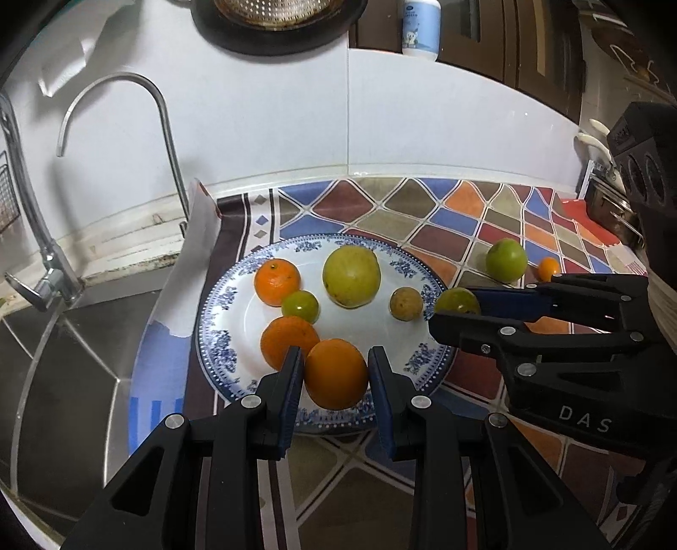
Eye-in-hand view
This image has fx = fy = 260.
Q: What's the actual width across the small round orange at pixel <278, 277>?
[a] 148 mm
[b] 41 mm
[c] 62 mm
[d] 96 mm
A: b
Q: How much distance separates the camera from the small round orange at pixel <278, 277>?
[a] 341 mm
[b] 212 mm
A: b
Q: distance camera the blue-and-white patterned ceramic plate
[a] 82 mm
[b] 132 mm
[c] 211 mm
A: c
